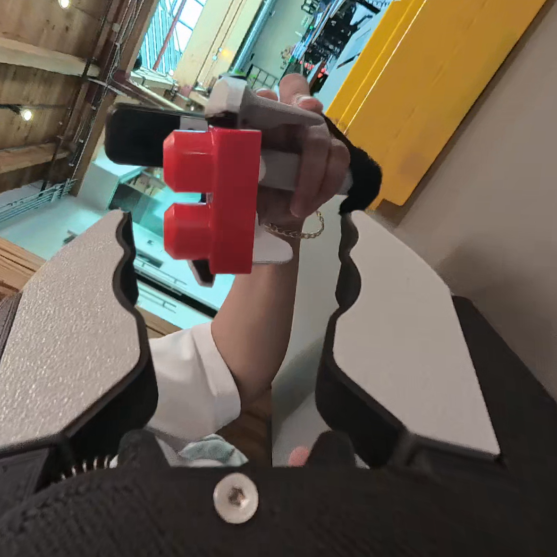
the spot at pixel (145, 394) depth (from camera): 0.074m
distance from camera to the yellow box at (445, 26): 0.357m
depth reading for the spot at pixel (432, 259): 0.340m
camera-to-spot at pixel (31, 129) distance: 4.252m
